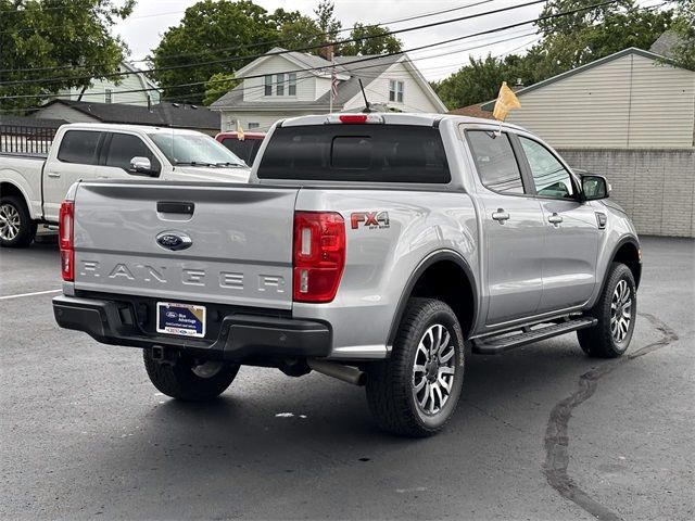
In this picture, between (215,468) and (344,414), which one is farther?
(344,414)

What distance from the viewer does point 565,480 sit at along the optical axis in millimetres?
4988

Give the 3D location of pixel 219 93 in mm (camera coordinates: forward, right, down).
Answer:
(67438, -9023, -11788)

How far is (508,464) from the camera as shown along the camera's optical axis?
5262mm

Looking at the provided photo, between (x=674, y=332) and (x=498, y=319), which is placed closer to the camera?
(x=498, y=319)

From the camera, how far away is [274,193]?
4977mm

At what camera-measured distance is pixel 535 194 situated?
7.09 m

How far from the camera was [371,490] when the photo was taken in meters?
4.81

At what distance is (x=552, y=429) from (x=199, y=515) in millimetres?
2515

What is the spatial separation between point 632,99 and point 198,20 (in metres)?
54.7

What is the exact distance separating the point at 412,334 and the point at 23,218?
1152 cm

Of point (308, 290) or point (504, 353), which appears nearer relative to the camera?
point (308, 290)

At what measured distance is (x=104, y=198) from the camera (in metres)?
5.49

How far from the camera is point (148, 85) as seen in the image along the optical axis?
6844cm

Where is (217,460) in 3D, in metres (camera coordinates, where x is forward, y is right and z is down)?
(5.25, -0.71, 1.10)

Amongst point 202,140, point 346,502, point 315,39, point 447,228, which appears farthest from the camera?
point 315,39

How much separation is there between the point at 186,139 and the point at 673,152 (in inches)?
529

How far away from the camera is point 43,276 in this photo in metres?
12.7

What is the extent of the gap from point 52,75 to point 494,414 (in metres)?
43.1

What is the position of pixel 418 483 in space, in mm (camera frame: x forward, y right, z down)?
(4918, 367, 1151)

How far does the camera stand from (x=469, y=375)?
24.7ft

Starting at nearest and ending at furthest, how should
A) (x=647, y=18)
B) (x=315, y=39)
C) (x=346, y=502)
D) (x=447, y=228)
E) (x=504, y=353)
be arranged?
(x=346, y=502) < (x=447, y=228) < (x=504, y=353) < (x=647, y=18) < (x=315, y=39)

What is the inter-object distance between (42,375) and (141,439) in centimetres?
189
